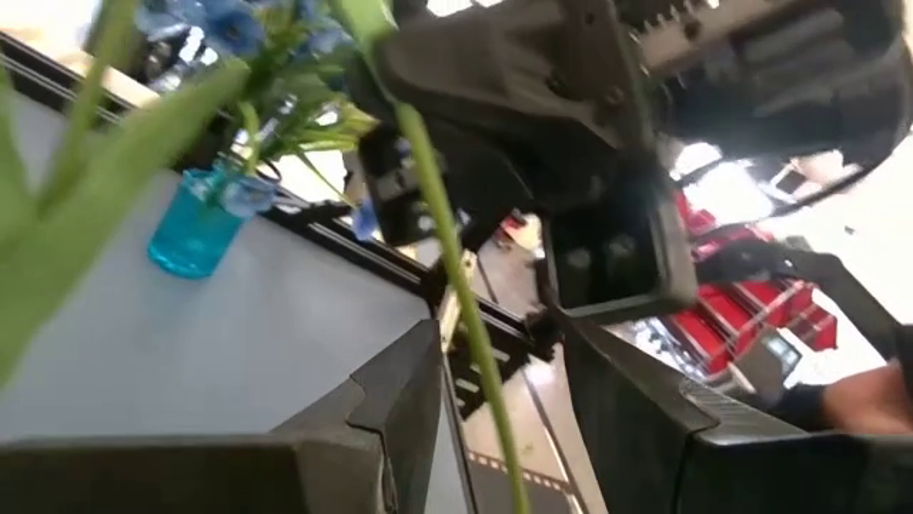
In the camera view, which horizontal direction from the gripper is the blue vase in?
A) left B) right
A
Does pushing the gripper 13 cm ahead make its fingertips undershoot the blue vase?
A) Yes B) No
A
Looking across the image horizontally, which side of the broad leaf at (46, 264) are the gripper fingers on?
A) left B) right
B
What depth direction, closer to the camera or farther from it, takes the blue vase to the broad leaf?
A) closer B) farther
A
